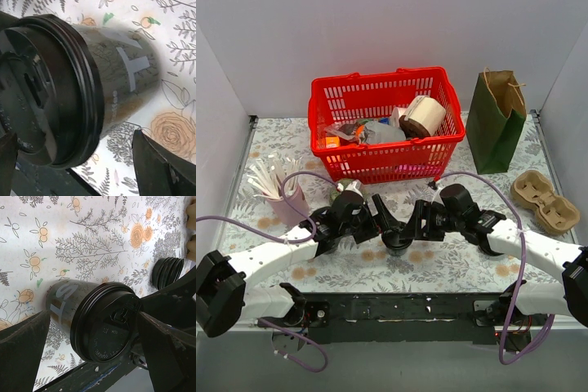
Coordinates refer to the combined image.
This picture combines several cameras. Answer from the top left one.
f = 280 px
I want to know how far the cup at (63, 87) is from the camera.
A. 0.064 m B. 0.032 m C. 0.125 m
C
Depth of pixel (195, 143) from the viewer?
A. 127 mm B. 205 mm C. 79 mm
B
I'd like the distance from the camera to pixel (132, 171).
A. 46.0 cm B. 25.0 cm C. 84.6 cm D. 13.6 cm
B
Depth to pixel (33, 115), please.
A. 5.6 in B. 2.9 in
A
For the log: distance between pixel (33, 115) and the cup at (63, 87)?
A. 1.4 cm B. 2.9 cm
B
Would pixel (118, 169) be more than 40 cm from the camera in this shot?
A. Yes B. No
B
